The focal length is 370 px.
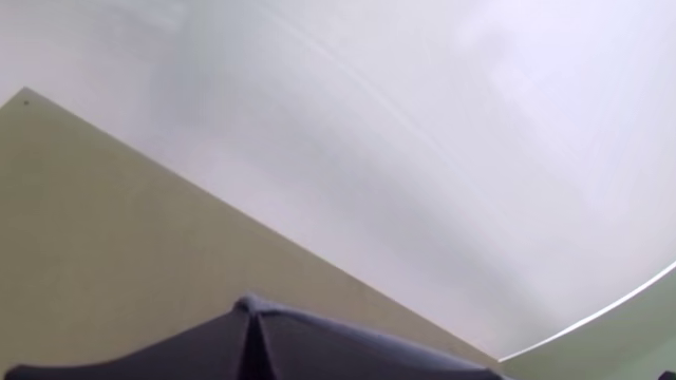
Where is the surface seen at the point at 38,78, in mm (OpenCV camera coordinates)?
(-499, -213, 451)

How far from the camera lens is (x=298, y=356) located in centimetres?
5.9

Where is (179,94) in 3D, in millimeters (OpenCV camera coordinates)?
(-235, -151, 506)

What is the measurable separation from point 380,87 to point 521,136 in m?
0.260

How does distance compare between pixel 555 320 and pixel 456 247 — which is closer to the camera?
pixel 456 247

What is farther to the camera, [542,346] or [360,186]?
[542,346]

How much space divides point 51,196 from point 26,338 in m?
0.163

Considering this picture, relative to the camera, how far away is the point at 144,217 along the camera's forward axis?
1.255 ft

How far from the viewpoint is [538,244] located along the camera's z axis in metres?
0.735

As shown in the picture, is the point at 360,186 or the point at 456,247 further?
the point at 456,247

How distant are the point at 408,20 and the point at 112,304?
1.612 ft

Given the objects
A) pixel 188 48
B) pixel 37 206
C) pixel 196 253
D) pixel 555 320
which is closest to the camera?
pixel 37 206

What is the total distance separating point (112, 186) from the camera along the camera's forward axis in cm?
37.3

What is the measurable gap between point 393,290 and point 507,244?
0.946ft

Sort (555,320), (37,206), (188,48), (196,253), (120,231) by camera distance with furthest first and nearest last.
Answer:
(555,320)
(188,48)
(196,253)
(120,231)
(37,206)

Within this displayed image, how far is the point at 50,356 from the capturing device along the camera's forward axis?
223mm

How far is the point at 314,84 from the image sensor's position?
1.663ft

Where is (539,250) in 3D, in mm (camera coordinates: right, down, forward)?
(477, 124, 747)

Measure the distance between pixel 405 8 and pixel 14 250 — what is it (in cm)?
53.6

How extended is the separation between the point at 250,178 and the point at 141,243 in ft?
0.906

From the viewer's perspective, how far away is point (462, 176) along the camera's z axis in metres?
0.617

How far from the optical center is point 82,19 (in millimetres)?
406

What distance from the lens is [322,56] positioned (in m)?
0.479
